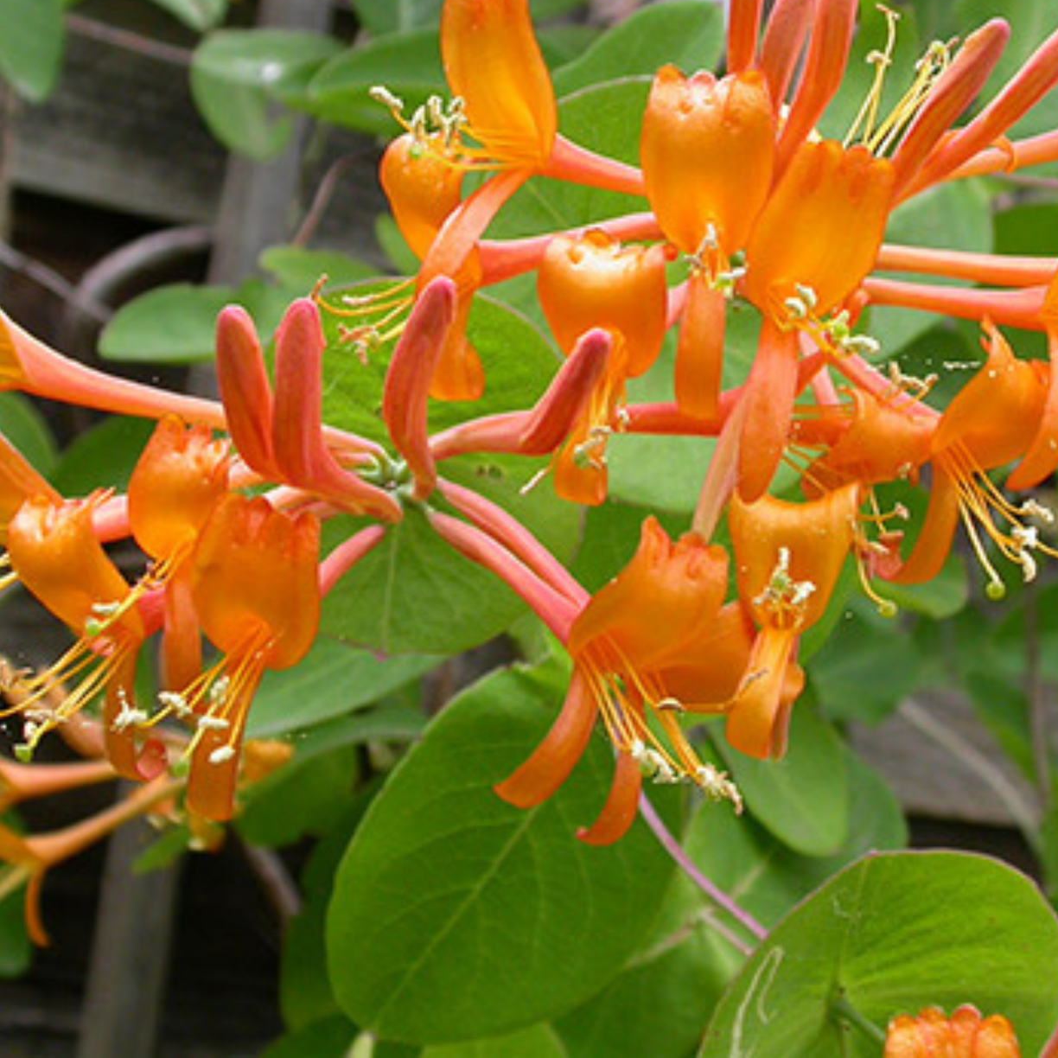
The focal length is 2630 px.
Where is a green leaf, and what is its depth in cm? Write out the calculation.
Pixel: (486, 882)
Opposite edges: (407, 1040), (553, 706)
Span in the image = √((553 − 407)² + (1040 − 706)²) = 365 px
Real span ≈ 3.4 cm
Depth = focal length × real span / span in the image = 2630 × 3.4 / 365 = 24.5 cm
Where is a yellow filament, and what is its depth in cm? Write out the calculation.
Pixel: (908, 98)
Opposite edges: (867, 148), (933, 41)
Span in the image = √((933 − 867)² + (148 − 41)²) = 126 px
Real span ≈ 1.1 cm
Depth = focal length × real span / span in the image = 2630 × 1.1 / 126 = 23.0 cm
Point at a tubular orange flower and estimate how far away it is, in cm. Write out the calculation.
Pixel: (706, 200)
Opposite edges: (698, 415), (710, 75)
Span in the image = √((710 − 698)² + (415 − 75)²) = 340 px
Real span ≈ 2.6 cm
Depth = focal length × real span / span in the image = 2630 × 2.6 / 340 = 20.1 cm
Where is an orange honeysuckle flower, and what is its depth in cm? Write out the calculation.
Pixel: (806, 283)
Opposite edges: (743, 495), (845, 150)
Span in the image = √((845 − 743)² + (495 − 150)²) = 360 px
Real span ≈ 2.7 cm
Depth = focal length × real span / span in the image = 2630 × 2.7 / 360 = 19.7 cm
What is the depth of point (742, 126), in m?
0.20
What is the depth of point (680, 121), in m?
0.20
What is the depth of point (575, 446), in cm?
20.2
